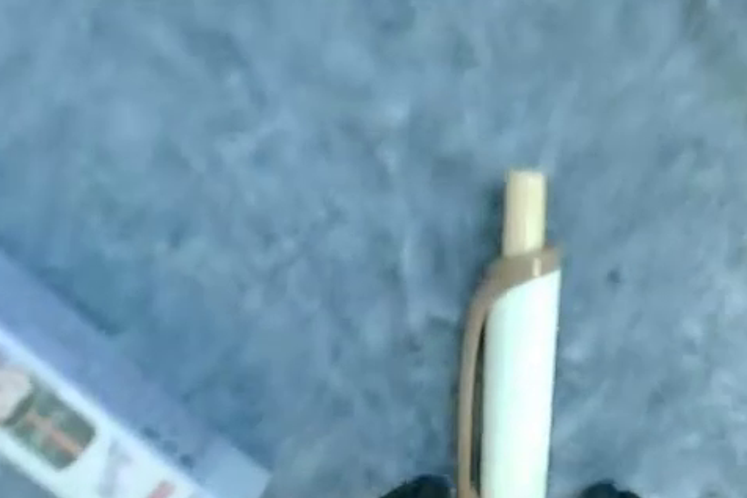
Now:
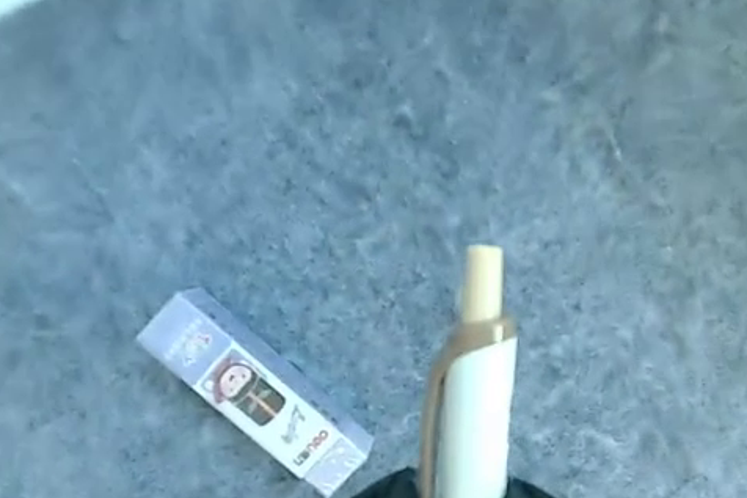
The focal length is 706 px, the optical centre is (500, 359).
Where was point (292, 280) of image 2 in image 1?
[121, 209]
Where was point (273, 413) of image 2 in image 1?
[77, 451]
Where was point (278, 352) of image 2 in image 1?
[102, 331]
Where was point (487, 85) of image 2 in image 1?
out of view
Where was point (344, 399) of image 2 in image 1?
[217, 412]
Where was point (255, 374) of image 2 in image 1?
[36, 385]
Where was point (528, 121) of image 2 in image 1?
out of view
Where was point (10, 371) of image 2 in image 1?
out of view
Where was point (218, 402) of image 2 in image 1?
out of view
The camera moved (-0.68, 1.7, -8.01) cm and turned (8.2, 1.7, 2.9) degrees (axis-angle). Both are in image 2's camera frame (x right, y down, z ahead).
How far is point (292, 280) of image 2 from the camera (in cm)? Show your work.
Match in image 1: (121, 209)
Lens distortion: small
Corrected for the turn = (121, 209) rotated by (-8.2, -1.7, -2.9) degrees = (96, 330)
Parallax in x = 96 - 292 = -196 px
Pixels from centre = 96 - 500 = -404 px
Depth = (focal length * move right - pixels from centre * move ahead) / parallax = (706 * (-0.68) - (-404) * (-8.01)) / (-196) = (-480.08 - 3236.04) / (-196) = -3716.12 / (-196) = 19.0 cm
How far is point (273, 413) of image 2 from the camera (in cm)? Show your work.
Match in image 1: (77, 451)
Lens distortion: small
Corrected for the turn = (77, 451) rotated by (-8.2, -1.7, -2.9) degrees = (42, 582)
Parallax in x = 42 - 273 = -231 px
Pixels from centre = 42 - 500 = -458 px
Depth = (focal length * move right - pixels from centre * move ahead) / parallax = (706 * (-0.68) - (-458) * (-8.01)) / (-231) = (-480.08 - 3668.58) / (-231) = -4148.66 / (-231) = 18.0 cm
